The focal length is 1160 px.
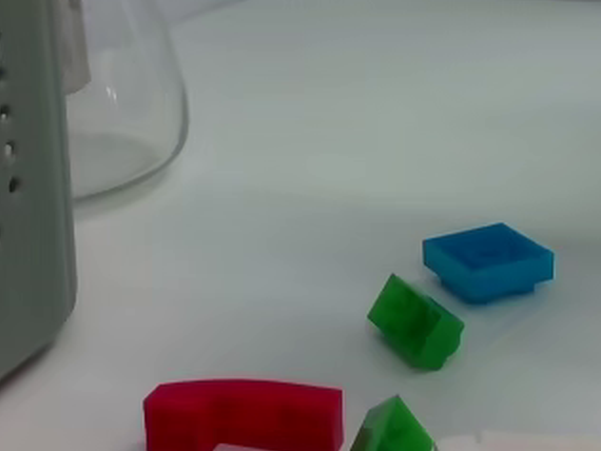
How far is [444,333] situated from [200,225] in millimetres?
142

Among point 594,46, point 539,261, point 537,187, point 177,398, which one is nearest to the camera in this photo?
point 177,398

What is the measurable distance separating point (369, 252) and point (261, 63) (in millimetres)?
288

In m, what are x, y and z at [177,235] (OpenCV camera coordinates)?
(-0.046, 0.003, 0.438)

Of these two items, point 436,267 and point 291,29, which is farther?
point 291,29

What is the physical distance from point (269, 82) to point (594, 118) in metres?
0.185

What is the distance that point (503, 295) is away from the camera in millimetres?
373

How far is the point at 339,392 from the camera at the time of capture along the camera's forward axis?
0.973 ft

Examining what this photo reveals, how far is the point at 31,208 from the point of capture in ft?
1.059

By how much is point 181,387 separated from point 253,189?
0.186 metres

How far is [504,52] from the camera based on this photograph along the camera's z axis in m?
0.681

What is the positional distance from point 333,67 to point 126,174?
217mm

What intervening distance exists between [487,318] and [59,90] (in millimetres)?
147

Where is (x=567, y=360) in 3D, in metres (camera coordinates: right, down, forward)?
(0.077, 0.039, 0.335)

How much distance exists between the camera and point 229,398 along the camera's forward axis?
11.76 inches

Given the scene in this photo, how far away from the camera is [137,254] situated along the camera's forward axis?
0.422 meters

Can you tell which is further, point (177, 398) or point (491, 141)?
point (491, 141)

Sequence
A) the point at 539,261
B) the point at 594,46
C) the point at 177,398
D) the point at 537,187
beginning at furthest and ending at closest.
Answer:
the point at 594,46, the point at 537,187, the point at 539,261, the point at 177,398

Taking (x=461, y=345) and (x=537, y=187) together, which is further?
(x=537, y=187)

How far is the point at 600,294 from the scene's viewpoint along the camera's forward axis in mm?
373

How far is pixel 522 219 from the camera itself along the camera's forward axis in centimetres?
43.5

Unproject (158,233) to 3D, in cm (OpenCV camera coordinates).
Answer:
(-5.3, 0.3, 44.1)

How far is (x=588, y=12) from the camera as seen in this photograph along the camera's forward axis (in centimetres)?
77.5
